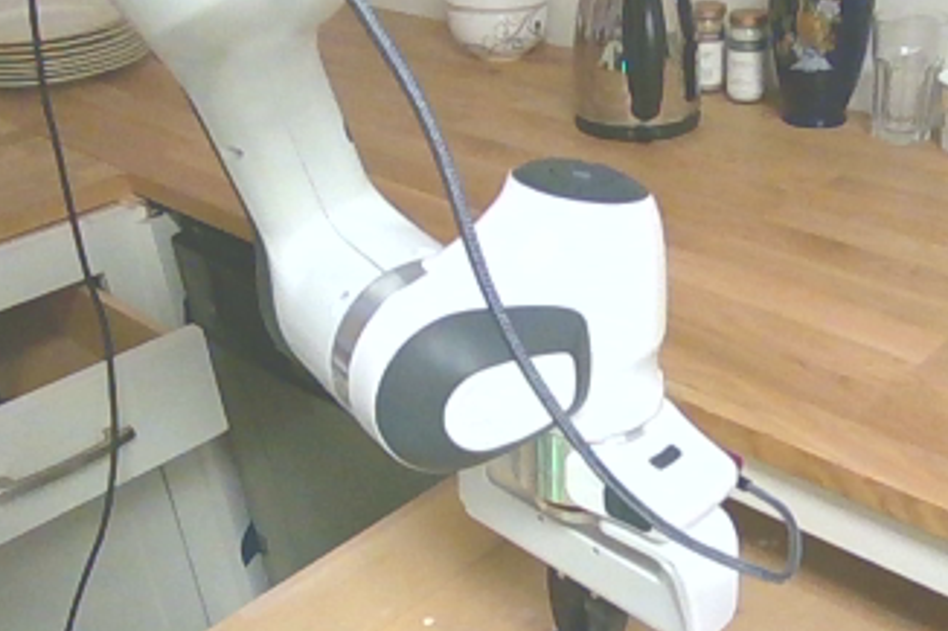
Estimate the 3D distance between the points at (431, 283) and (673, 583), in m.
0.21
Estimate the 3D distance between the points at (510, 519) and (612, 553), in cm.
8.5
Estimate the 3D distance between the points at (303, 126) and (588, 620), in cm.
33.9
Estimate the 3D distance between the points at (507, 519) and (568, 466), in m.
0.12
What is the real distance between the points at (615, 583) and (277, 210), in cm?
27.6
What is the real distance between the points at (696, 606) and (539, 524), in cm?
12.1
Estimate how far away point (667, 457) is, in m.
0.61
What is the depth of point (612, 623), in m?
0.70
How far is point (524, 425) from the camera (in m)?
0.54
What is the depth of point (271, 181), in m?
0.54
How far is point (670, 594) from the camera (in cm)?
62.6
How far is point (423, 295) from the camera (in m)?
0.52
